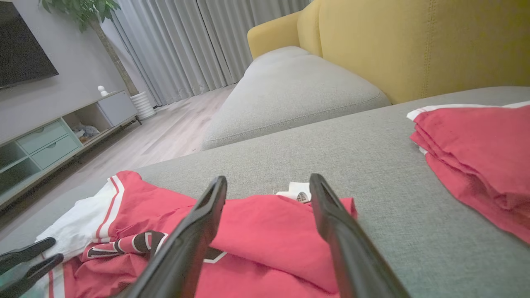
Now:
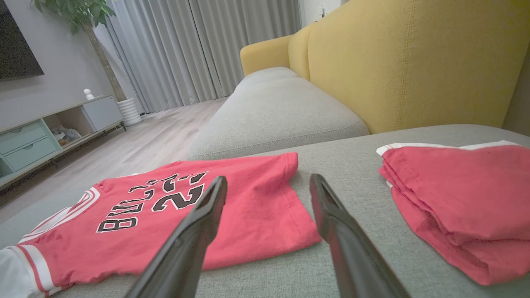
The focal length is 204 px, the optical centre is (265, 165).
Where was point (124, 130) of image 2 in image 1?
[139, 123]
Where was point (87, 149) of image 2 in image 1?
[106, 144]
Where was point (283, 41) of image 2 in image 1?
[291, 18]
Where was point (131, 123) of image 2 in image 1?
[145, 117]
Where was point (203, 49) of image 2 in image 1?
[209, 36]
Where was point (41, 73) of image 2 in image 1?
[56, 73]
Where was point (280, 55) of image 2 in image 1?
[289, 34]
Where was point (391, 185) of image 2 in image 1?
[426, 152]
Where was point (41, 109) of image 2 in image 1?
[59, 108]
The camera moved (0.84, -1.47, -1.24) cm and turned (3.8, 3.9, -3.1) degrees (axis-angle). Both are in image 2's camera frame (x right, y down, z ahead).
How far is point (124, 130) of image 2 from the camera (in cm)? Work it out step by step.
Match in image 1: (139, 123)
Lens distortion: small
Without the rotation = (139, 123) rotated by (-3.8, -3.9, 3.1) degrees = (123, 128)
Shift in y = 128 − 130 = -2 px, too small to triangulate
Estimated depth ≈ 281.1 cm
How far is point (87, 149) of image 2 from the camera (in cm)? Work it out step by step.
Match in image 1: (106, 144)
Lens distortion: small
Without the rotation = (106, 144) rotated by (-3.8, -3.9, 3.1) degrees = (85, 147)
Shift in x = 85 − 87 = -2 px, too small to triangulate
Estimated depth ≈ 228.8 cm
